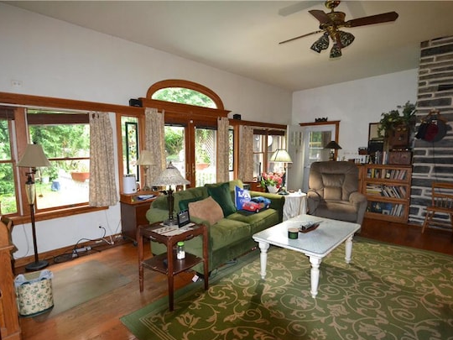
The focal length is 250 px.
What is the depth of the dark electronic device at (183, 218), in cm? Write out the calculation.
Edges: (183, 210), (183, 226)
Physical size ≈ 16.7 cm
Size in pixels = 226 − 210 = 16 px
Distance = focal length × physical size / size in pixels = 250 × 16.7 / 16 = 260.9 cm
